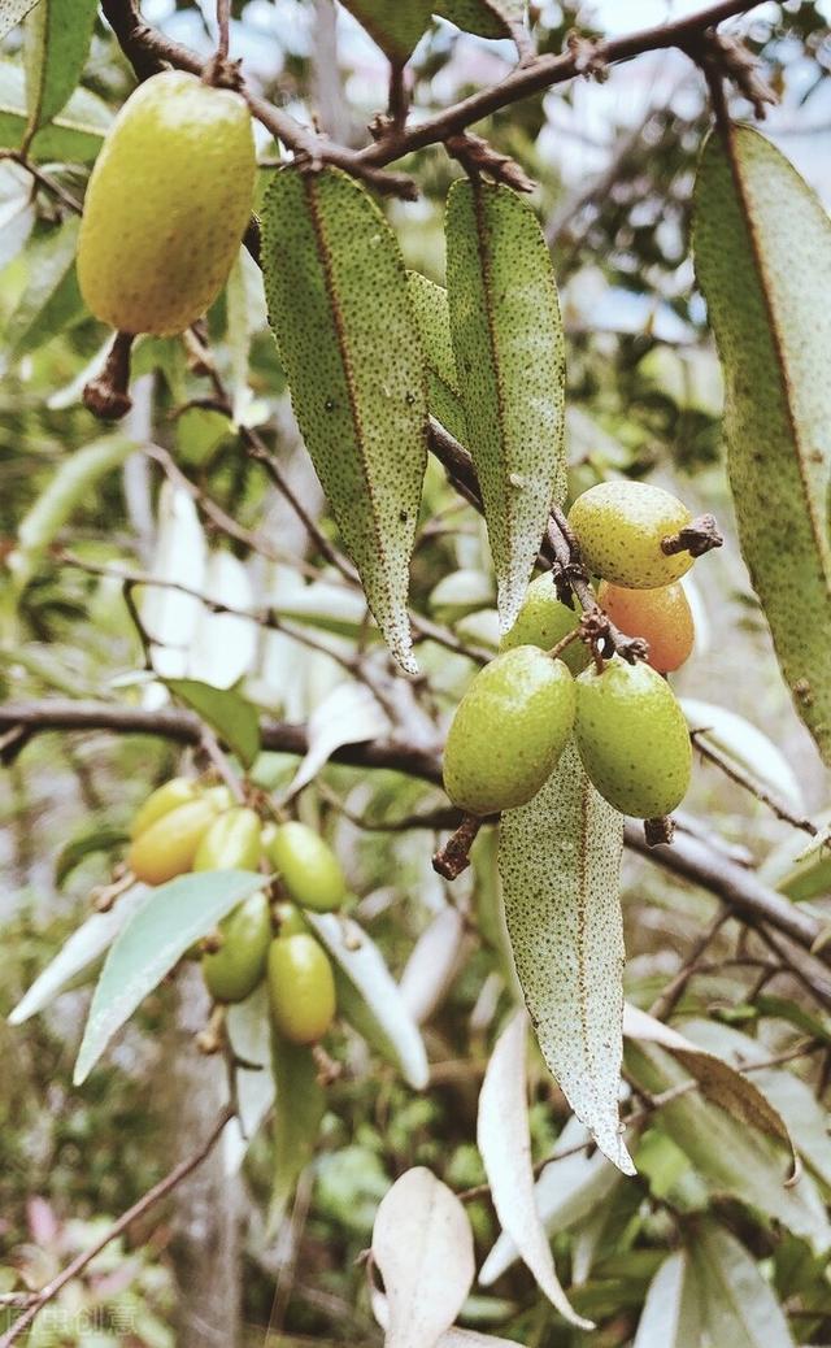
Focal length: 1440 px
Input: gripper aperture needed for the oval fruit seen at (168,205)?
Output: ~1.6 centimeters
Input: how long the green leaf seen at (352,375) in real life
Output: ~5.4 centimeters
Input: Depth estimate for the cluster of fruit seen at (582,678), please.
Output: ~16.6 centimeters
